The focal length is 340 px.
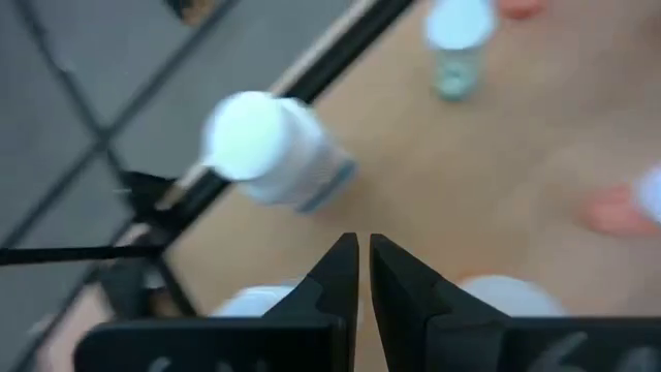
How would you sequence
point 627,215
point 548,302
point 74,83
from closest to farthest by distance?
1. point 548,302
2. point 627,215
3. point 74,83

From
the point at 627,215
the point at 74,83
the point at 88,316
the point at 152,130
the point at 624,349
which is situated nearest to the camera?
the point at 624,349

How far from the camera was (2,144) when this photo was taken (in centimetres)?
164.1

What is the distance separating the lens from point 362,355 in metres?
0.190

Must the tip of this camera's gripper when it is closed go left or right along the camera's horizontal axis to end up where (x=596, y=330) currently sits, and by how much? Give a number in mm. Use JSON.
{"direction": "right", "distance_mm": 18}

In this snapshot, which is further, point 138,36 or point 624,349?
point 138,36

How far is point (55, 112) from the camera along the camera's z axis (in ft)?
5.102

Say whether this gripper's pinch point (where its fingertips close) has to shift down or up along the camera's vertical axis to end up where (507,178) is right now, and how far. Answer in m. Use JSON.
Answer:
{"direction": "up", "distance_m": 0.025}

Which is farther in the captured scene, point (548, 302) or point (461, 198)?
point (461, 198)

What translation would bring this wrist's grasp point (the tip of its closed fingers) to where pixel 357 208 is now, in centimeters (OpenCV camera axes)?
(0.5, -0.7, 9.3)

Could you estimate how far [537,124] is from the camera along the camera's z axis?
181 mm

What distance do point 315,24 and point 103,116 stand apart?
1.017 metres

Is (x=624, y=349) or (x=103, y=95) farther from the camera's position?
(x=103, y=95)

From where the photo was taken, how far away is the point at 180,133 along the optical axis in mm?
1304

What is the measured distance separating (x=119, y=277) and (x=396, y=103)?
0.856 ft

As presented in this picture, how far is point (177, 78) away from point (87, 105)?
50.3 cm

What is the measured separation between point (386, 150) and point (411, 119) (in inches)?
0.93

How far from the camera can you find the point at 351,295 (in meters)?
0.066

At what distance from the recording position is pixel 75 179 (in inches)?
57.25

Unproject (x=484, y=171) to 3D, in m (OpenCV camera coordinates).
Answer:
(0.084, -0.010, 0.185)

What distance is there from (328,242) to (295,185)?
0.198 ft

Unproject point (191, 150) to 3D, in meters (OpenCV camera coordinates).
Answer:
(-0.543, -0.148, 1.275)

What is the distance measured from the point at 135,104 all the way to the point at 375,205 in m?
1.522

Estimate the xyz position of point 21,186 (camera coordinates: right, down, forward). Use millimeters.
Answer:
(-1472, -12, 1559)

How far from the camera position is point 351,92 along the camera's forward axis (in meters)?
0.214

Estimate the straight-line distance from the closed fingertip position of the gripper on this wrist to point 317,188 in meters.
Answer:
0.074

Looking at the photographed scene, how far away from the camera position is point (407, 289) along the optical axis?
0.067 m
